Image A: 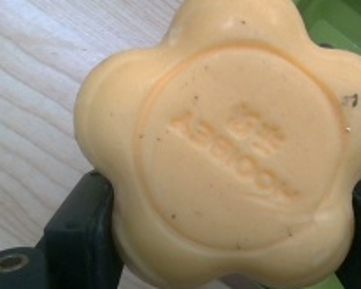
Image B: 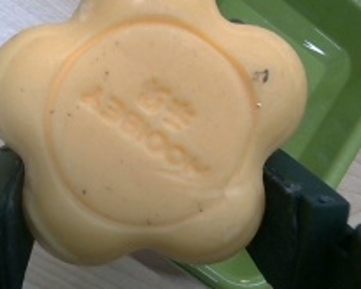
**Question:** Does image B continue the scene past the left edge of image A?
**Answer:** no

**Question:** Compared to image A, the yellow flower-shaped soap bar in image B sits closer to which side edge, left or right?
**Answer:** left

